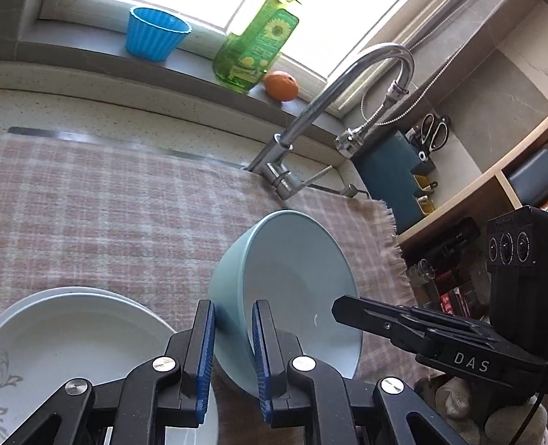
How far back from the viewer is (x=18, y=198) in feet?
0.685

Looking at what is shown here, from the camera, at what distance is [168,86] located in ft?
1.445

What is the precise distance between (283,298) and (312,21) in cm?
69.1

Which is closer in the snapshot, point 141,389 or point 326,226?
point 141,389

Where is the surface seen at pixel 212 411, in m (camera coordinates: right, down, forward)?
(-0.042, 0.143, 0.181)

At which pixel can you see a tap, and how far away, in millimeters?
(315,108), 399 millimeters

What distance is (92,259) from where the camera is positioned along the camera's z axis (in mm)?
236

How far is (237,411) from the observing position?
0.246 m

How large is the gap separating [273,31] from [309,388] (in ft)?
1.701

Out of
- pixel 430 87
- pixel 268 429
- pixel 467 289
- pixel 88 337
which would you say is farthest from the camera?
pixel 467 289

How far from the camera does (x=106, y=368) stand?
0.582 ft

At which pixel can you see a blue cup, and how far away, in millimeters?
(155,34), 352 millimeters

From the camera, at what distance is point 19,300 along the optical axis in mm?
168

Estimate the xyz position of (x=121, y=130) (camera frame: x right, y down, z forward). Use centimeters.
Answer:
(-23.6, -14.9, 39.3)

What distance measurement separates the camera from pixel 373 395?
0.068 meters

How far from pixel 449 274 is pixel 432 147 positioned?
0.345 meters

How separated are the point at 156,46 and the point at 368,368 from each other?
62.0 centimetres

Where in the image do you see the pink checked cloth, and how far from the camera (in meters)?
(28, 213), 0.211 meters

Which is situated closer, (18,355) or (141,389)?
(141,389)

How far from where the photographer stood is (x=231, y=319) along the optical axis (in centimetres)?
11.0
